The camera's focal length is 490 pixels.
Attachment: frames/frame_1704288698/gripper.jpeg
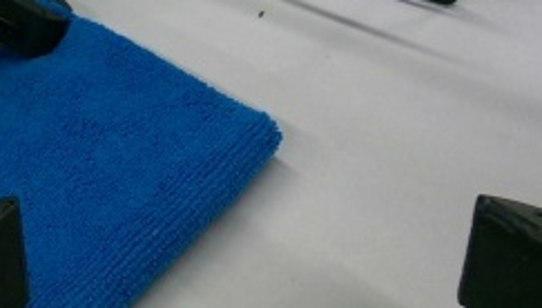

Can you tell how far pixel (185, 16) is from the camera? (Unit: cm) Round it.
About 23cm.

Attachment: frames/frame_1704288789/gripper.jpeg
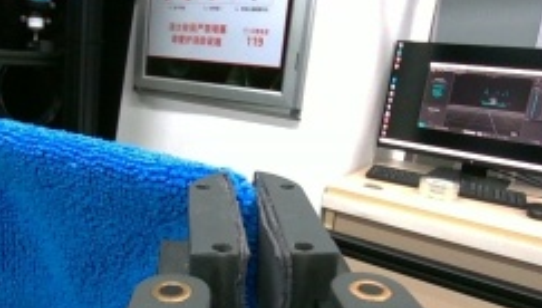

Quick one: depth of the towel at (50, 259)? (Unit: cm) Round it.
About 15cm.

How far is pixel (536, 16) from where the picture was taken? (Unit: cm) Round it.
About 171cm.

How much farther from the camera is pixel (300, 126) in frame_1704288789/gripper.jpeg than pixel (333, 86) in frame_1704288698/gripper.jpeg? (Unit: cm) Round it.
123cm.

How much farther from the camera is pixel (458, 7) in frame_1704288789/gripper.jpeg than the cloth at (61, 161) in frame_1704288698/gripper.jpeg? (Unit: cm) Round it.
166cm.

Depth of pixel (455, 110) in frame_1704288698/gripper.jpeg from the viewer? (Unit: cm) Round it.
About 17cm.

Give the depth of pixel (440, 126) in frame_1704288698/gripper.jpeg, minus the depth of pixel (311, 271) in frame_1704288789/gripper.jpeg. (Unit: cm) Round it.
10cm.

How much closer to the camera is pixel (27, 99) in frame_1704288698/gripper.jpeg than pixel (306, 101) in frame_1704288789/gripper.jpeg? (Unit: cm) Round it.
116cm.

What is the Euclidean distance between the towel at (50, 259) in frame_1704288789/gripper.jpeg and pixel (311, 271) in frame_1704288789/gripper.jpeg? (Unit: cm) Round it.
About 11cm.

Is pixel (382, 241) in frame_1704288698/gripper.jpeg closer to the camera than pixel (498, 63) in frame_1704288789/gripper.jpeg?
Yes.

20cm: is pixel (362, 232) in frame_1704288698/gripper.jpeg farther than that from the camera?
No.

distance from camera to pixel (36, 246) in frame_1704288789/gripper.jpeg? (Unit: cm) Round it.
About 16cm.

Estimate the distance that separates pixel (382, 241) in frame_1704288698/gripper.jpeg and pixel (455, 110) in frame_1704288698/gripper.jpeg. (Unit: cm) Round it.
About 6cm.

